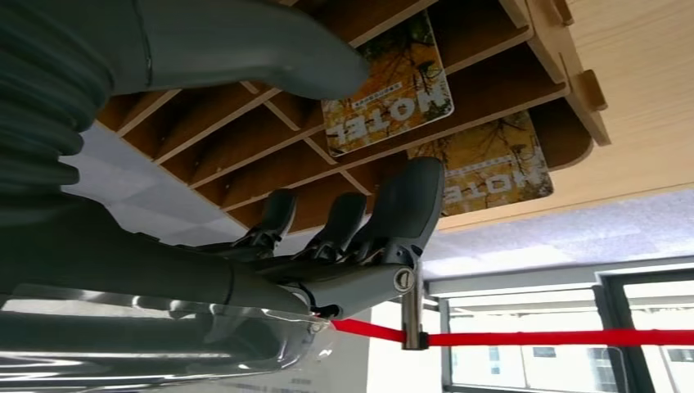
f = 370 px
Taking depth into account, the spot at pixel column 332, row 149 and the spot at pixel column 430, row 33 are 70mm apart.
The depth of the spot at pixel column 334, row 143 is 184mm.
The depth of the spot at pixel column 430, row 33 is 165mm.
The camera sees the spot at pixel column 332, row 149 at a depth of 184mm.
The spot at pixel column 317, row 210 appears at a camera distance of 255mm.
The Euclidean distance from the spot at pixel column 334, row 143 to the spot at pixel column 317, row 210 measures 81mm.
